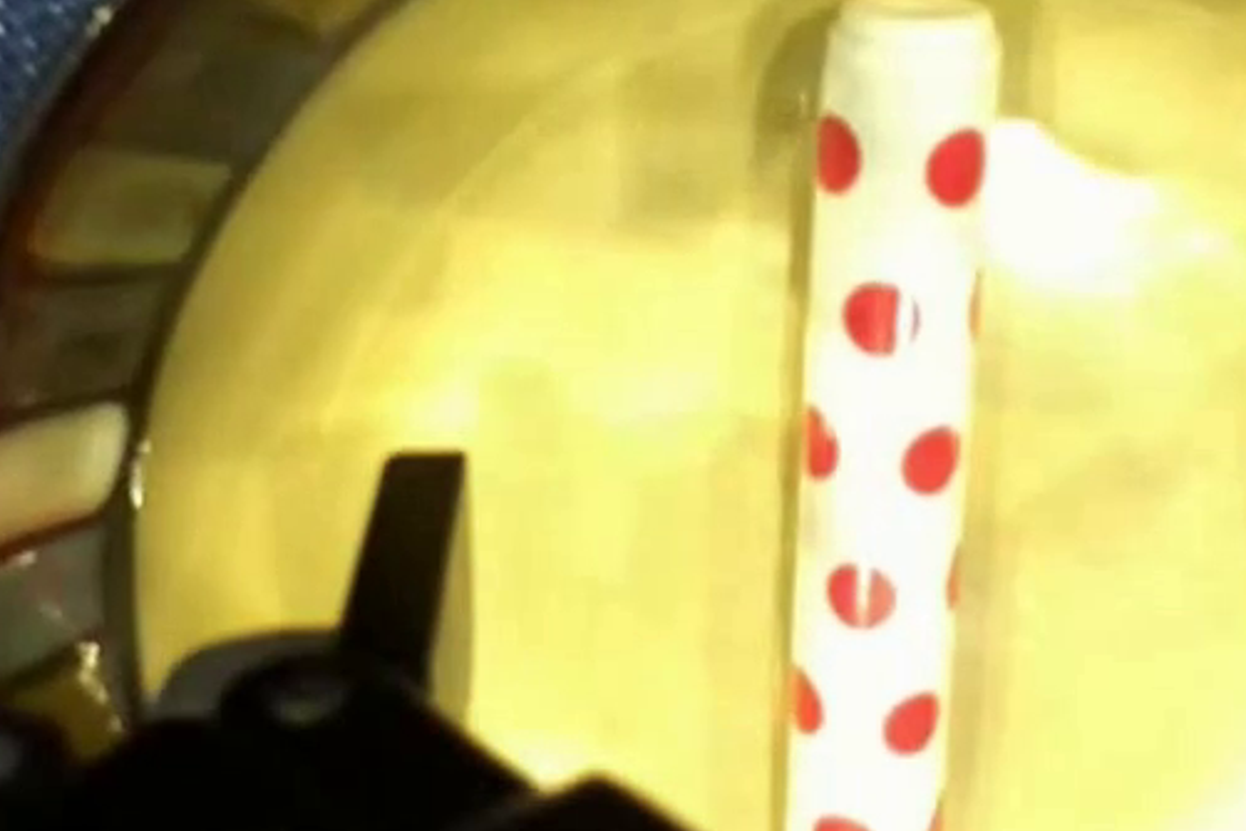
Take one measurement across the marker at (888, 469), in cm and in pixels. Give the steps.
Real span ≈ 1.8 cm
Endpoints: (799, 463), (967, 476)
Span in pixels = sqrt((967 - 799)^2 + (476 - 463)^2) = 169 px
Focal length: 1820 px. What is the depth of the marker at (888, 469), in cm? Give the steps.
Depth = focal length * real span / span in pixels = 1820 * 1.8 / 169 = 19.4 cm
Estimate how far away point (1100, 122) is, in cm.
18.6
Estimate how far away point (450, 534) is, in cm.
14.1
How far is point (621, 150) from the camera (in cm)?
18.6
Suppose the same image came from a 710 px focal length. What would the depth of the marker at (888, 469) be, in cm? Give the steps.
Depth = focal length * real span / span in pixels = 710 * 1.8 / 169 = 7.6 cm
